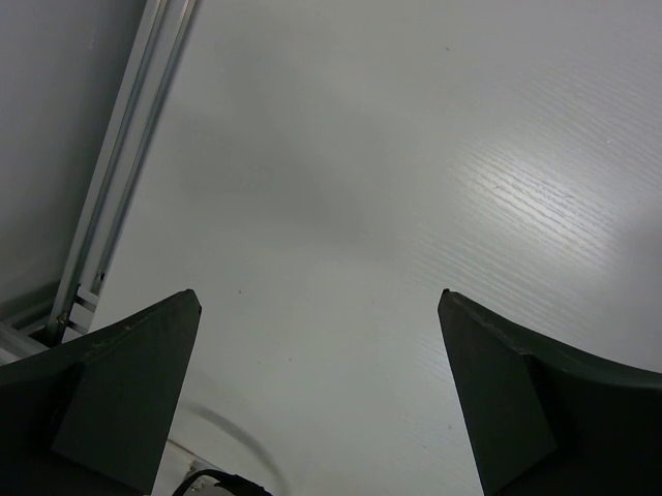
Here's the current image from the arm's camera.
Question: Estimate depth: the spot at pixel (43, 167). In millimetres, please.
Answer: Roughly 367 millimetres.

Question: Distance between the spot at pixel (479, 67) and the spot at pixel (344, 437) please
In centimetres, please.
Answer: ~30.4 centimetres

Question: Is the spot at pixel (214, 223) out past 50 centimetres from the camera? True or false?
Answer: false

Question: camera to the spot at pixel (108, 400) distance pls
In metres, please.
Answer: Looks like 0.090 metres.

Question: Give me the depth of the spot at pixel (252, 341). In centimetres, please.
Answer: I'd say 33.7 centimetres.

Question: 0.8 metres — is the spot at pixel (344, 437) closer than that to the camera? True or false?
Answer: true

